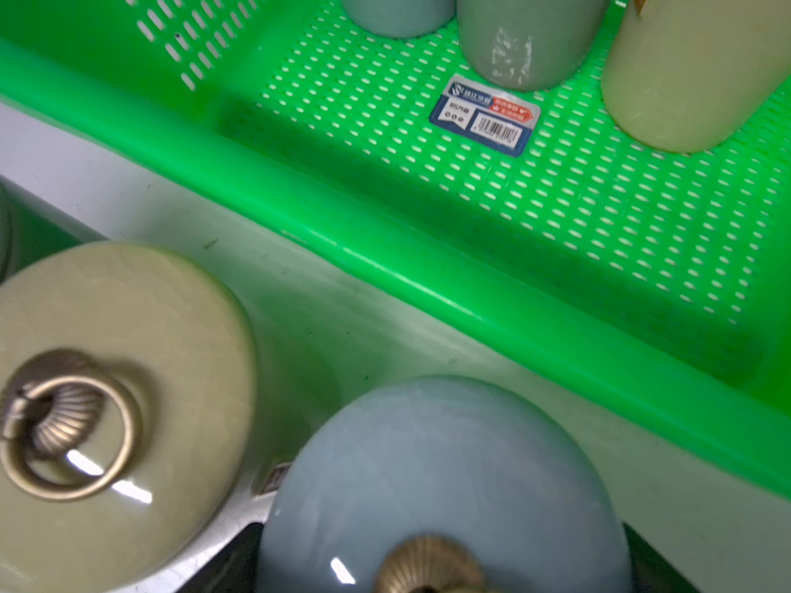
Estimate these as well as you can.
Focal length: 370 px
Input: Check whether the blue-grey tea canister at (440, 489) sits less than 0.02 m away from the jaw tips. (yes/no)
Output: No
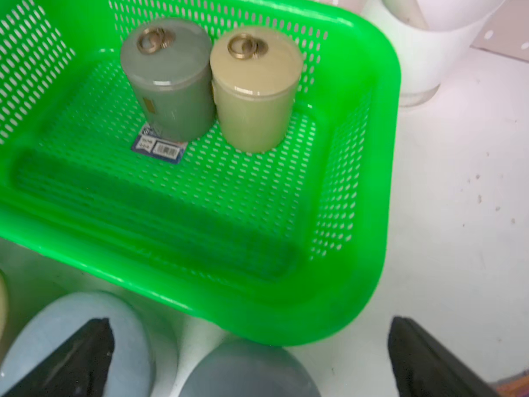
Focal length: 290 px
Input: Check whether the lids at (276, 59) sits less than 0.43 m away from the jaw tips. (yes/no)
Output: Yes
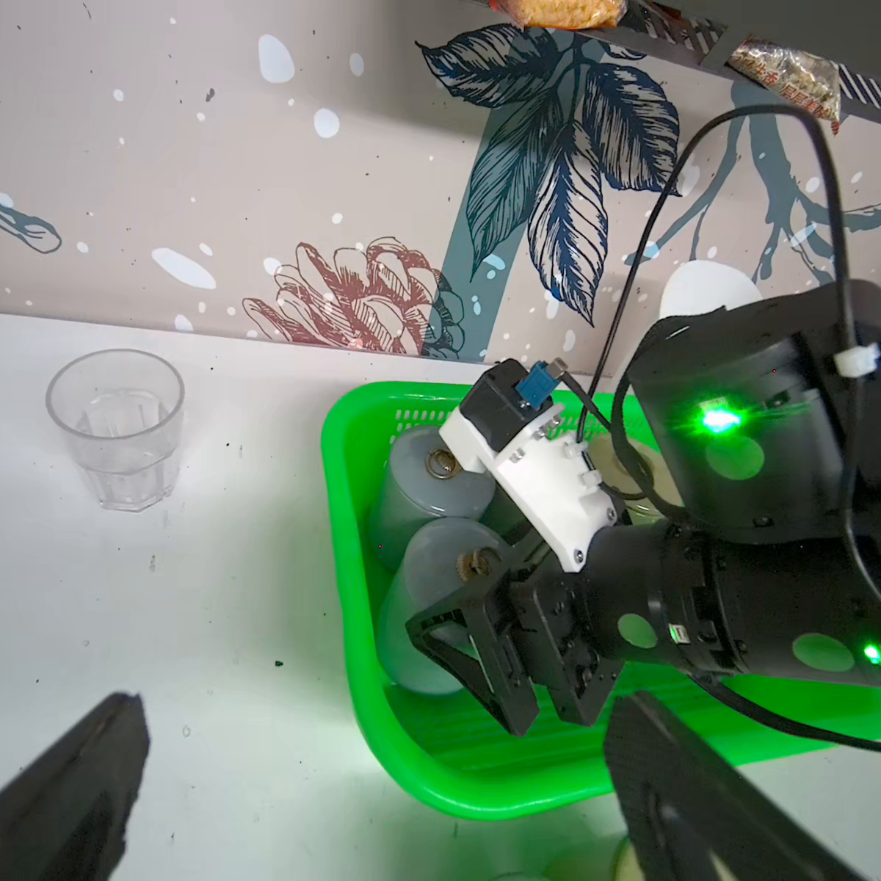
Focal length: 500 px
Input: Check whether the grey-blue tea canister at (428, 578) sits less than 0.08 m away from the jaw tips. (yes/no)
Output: No
